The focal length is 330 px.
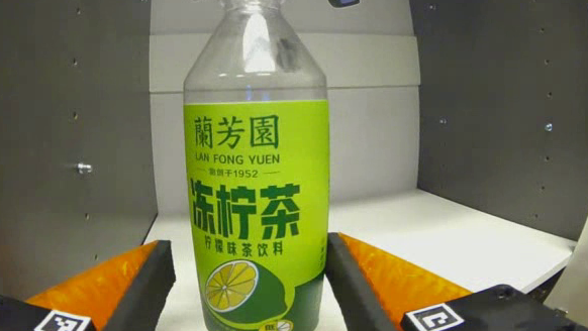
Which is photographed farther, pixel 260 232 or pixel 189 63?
pixel 189 63

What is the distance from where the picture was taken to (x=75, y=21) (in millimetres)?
132

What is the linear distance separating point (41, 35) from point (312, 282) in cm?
17.4

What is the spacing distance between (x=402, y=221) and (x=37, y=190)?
0.33 m

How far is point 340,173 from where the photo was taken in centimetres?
41.9

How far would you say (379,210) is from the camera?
37.9 cm

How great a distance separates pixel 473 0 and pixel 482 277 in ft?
0.98

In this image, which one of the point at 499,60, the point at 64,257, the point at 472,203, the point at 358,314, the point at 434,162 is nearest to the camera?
the point at 358,314

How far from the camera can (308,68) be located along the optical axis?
11.7cm

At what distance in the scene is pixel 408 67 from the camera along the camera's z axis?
401mm

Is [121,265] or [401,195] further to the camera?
[401,195]

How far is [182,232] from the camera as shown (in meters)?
0.32

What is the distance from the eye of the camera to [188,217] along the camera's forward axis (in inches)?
14.39

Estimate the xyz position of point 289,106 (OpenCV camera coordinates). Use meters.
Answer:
(-0.001, -0.023, 0.109)

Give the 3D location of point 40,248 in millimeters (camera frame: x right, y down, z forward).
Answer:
(-107, 51, 108)

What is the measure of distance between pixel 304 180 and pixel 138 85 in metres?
0.25

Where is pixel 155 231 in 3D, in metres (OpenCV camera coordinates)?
(-0.143, 0.086, 0.318)

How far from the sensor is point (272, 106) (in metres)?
0.11

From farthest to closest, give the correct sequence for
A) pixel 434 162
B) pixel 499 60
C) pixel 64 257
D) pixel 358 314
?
pixel 434 162 → pixel 499 60 → pixel 64 257 → pixel 358 314

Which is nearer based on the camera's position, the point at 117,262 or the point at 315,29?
the point at 117,262

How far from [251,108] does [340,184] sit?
330 mm

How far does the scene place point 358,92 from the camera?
39.7 centimetres

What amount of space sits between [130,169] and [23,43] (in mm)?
188
